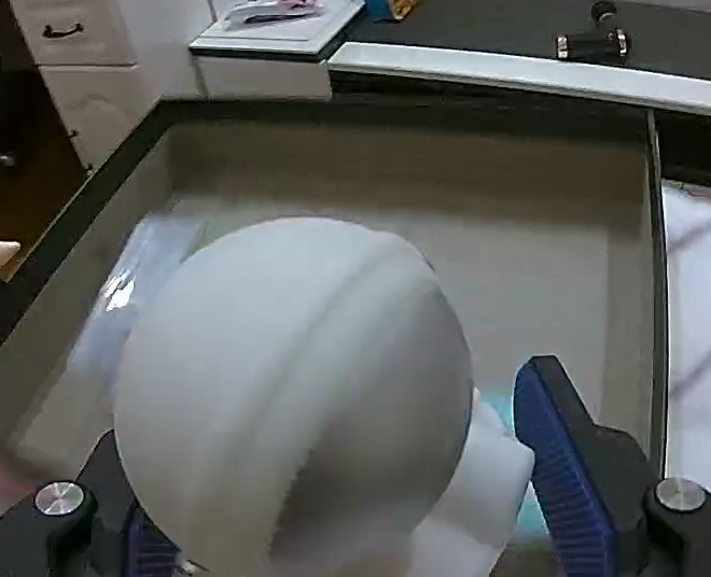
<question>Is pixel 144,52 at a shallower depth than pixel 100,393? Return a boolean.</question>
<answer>false</answer>
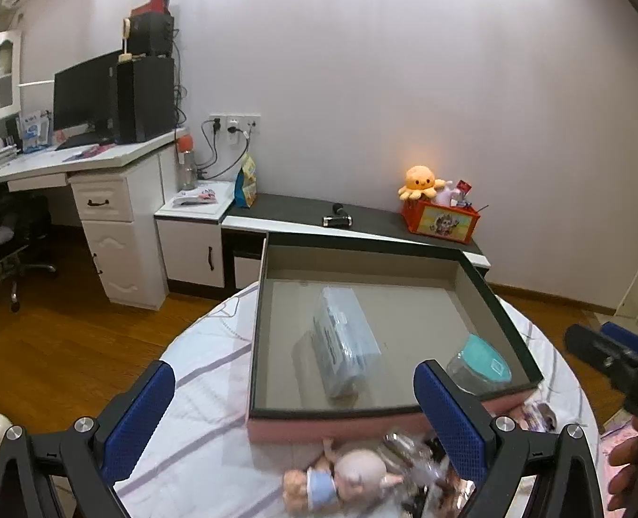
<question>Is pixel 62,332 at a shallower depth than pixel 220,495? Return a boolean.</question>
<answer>false</answer>
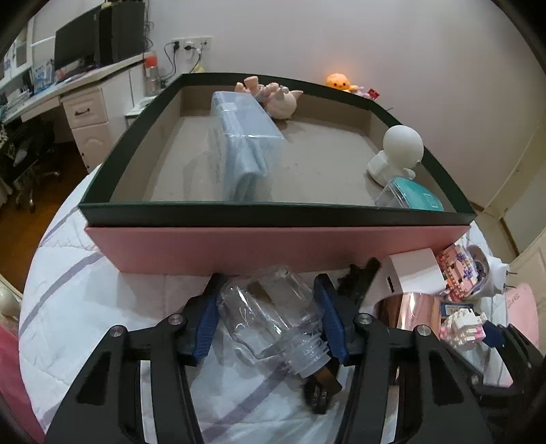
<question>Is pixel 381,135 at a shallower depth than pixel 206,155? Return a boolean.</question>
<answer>false</answer>
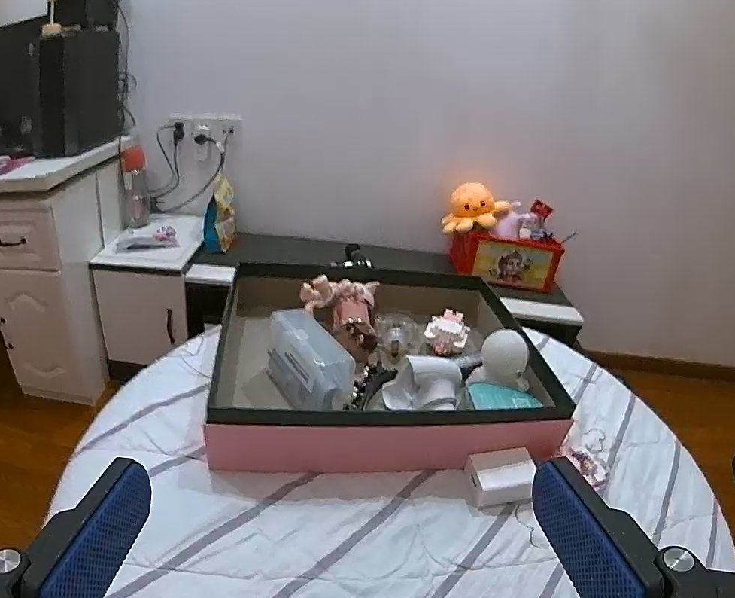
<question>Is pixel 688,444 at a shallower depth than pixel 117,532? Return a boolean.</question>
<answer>false</answer>
